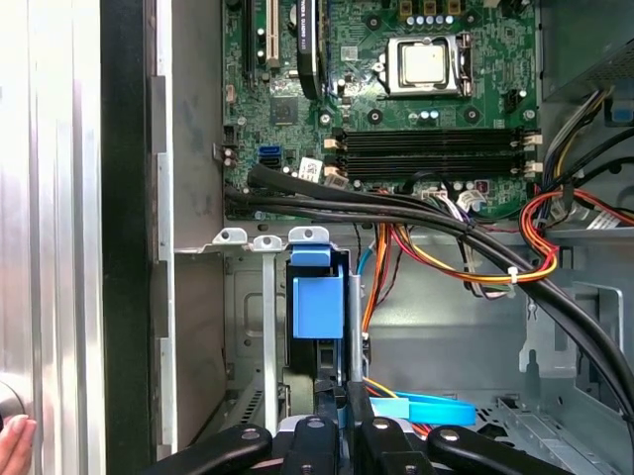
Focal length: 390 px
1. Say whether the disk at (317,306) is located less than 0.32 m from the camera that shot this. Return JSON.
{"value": true}
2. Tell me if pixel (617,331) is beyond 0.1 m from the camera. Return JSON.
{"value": true}
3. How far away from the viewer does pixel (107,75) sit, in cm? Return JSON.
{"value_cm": 15.5}
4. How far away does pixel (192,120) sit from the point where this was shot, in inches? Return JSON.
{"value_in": 9.8}
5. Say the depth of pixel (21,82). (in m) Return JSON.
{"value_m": 0.338}
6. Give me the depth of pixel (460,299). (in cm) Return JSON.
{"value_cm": 32.3}
